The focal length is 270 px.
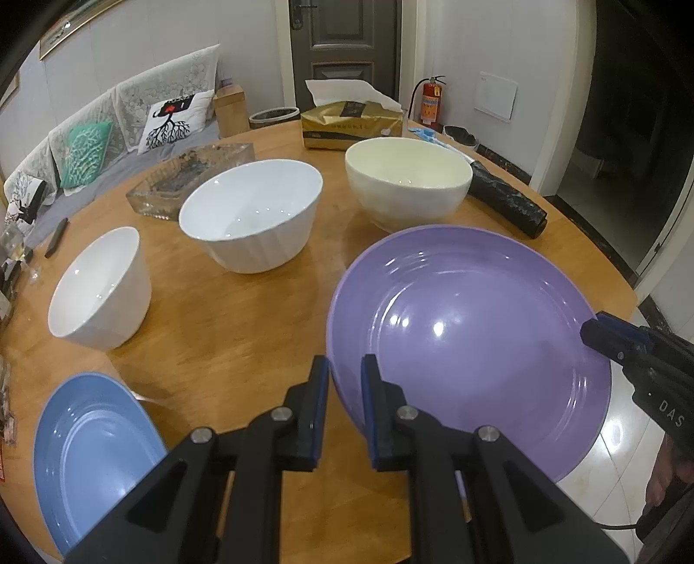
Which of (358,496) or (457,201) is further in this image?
(457,201)

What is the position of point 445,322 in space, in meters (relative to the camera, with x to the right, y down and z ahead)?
(0.068, 0.020, 0.175)

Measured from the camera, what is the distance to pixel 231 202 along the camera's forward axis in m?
0.226

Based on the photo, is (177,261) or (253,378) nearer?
(253,378)

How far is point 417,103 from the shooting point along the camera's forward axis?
1600mm

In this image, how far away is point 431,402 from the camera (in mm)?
142

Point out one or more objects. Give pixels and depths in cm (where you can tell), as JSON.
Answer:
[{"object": "small white bowl", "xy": [101, 291]}, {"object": "cream bowl", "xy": [408, 182]}, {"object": "blue plate", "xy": [93, 456]}, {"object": "fluted white bowl", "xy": [253, 217], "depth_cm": 24.0}, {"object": "wooden desk", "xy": [243, 312], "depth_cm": 19.1}, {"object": "purple plate", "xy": [473, 338], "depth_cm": 16.7}]

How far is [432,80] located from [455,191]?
197.2cm

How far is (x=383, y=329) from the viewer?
17.0 cm

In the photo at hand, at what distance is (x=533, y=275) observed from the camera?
7.05 inches

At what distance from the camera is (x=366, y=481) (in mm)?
119

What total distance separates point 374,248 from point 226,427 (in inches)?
6.00

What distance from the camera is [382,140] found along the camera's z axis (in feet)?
0.815

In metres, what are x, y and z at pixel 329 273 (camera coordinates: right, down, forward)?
(-0.014, -0.017, 0.215)

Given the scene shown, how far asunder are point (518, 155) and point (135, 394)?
1.846 metres

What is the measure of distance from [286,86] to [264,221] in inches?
64.91

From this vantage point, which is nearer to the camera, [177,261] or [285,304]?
[285,304]

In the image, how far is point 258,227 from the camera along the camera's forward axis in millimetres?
240
